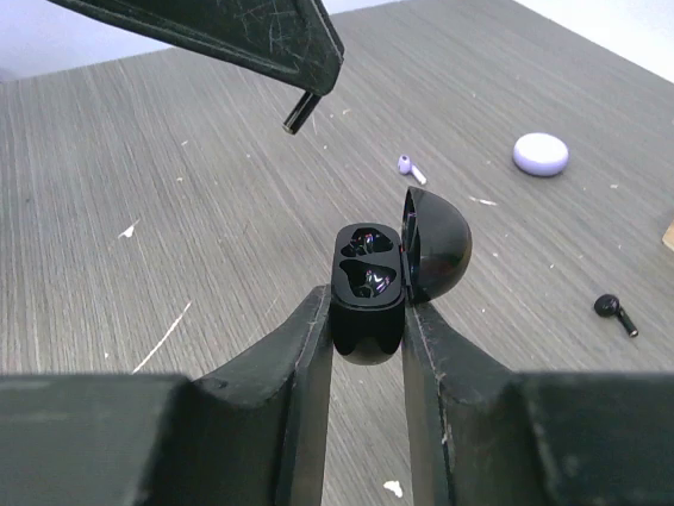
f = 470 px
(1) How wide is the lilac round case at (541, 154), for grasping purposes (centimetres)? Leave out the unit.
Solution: 4.8
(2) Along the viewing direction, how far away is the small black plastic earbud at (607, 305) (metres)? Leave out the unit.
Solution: 0.317
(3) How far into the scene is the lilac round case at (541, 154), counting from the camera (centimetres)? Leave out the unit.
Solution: 41.5
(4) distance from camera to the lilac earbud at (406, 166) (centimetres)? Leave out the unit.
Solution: 41.6
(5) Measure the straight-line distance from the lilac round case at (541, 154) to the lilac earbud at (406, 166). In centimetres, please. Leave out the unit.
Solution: 12.0
